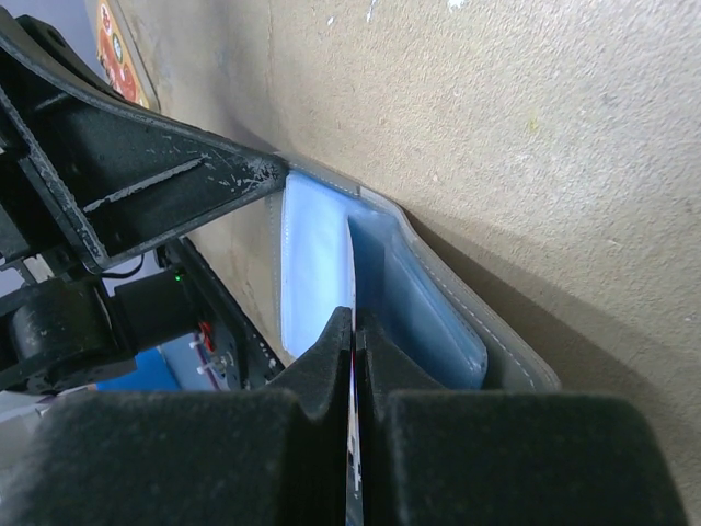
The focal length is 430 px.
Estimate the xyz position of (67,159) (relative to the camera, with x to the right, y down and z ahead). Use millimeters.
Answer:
(-112, -42, 164)

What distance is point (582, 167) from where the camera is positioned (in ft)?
0.300

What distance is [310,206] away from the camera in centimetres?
17.4

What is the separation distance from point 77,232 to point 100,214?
1.1 cm

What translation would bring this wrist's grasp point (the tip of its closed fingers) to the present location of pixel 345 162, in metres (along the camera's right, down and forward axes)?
(-0.003, -0.055, 0.010)

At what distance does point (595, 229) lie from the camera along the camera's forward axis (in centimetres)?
9.3

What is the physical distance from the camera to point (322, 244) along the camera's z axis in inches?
6.85

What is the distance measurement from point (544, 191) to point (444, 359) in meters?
0.054

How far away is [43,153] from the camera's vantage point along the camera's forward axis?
15.3 centimetres

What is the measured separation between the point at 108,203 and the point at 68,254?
2.5cm

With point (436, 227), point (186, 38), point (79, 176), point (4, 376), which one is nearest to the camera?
point (436, 227)

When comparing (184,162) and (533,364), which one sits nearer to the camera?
(533,364)

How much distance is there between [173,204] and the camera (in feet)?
0.580

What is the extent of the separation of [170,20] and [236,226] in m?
0.128

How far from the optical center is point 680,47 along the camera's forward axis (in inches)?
2.83

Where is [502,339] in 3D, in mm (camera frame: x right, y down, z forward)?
(38, 18, 113)

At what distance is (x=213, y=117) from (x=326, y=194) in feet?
0.417

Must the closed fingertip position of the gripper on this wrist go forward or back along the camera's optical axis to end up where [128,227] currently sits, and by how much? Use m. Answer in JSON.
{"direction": "forward", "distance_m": 0.026}

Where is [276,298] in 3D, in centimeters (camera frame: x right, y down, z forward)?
(-4.9, 1.8, 26.0)

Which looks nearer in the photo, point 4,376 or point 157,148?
point 157,148

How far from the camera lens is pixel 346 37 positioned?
137 millimetres

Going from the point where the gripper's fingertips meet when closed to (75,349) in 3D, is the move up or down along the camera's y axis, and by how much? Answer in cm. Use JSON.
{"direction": "down", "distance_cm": 4.2}

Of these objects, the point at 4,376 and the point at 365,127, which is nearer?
the point at 365,127

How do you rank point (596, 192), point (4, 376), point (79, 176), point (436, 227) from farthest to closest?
point (4, 376) > point (79, 176) > point (436, 227) > point (596, 192)

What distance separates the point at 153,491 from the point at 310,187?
0.149m

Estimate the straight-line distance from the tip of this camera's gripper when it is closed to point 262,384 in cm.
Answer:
21.2

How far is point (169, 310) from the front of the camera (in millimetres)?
369
